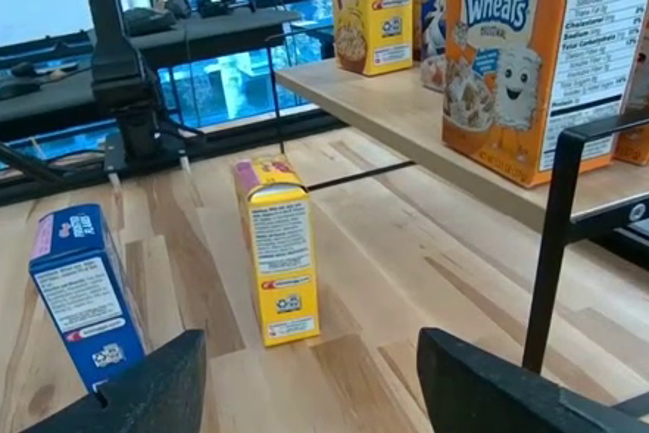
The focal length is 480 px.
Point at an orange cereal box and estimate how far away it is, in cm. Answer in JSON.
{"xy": [539, 53], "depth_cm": 18.0}
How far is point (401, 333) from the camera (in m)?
0.354
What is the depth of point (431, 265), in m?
0.422
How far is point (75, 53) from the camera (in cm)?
300.1
